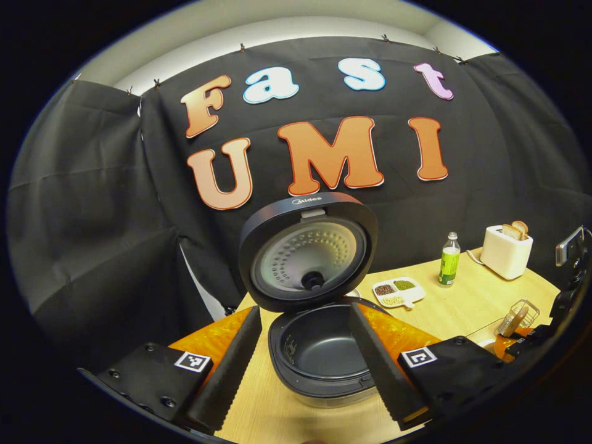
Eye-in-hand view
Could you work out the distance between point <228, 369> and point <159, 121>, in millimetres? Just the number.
1184
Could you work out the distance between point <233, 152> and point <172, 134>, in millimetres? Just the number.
410
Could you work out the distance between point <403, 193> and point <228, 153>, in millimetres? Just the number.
711
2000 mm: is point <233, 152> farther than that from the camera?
No.
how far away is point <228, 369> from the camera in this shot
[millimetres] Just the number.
63
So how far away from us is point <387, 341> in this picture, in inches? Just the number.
3.2
